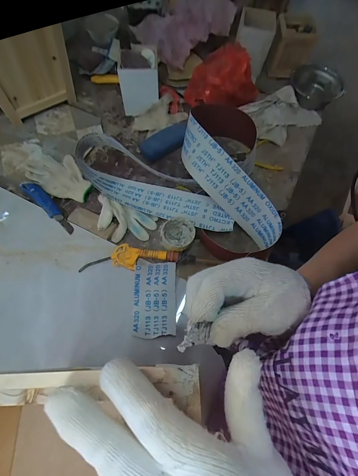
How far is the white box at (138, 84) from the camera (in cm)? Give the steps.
Edges: (132, 44), (135, 116)
Actual size across the view ≈ 21.7 cm
Apparent size = √((135 − 132)² + (116 − 44)²) = 72 px
Focal length ≈ 250 px
Distance from the camera = focal length × actual size ÷ apparent size = 250 × 21.7 ÷ 72 = 75.3 cm
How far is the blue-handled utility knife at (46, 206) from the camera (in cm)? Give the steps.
Edges: (22, 183), (73, 232)
Actual size across the view ≈ 17.6 cm
Apparent size = √((73 − 22)² + (232 − 183)²) = 71 px
Distance from the camera = focal length × actual size ÷ apparent size = 250 × 17.6 ÷ 71 = 62.0 cm
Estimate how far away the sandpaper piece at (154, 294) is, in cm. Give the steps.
Edges: (154, 262), (154, 338)
Actual size across the view ≈ 16.7 cm
Apparent size = 338 − 262 = 76 px
Distance from the camera = focal length × actual size ÷ apparent size = 250 × 16.7 ÷ 76 = 54.9 cm
